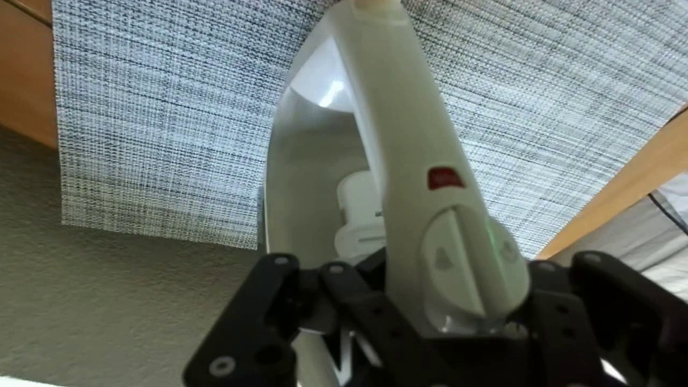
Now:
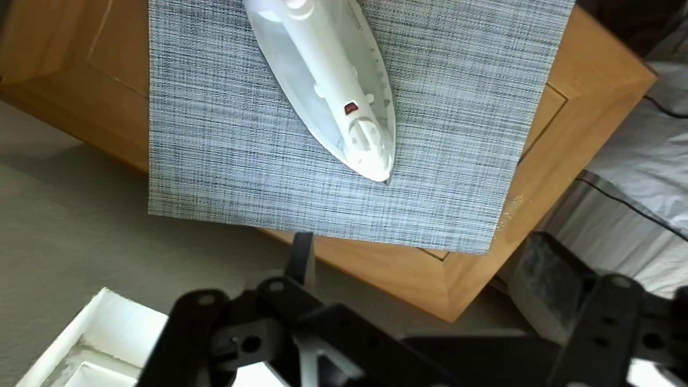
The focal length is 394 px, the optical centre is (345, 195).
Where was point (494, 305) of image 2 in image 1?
hidden
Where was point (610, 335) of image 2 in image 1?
on the gripper
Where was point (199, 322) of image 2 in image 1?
on the gripper
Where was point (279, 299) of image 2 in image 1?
on the gripper
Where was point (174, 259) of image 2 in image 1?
[78, 270]
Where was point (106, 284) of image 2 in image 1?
out of view
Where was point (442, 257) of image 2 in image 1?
hidden
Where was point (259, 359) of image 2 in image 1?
on the gripper
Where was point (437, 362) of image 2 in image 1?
on the gripper
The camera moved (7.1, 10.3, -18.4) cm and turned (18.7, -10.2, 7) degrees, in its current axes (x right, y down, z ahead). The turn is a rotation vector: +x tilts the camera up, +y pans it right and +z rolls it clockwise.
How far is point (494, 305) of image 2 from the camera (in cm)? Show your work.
Match in image 1: hidden, so can't triangulate
Depth by eye ≈ 76.5 cm
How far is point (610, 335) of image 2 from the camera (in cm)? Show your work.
Match in image 1: it moves with the camera, so can't triangulate
Depth by eye ≈ 8.7 cm
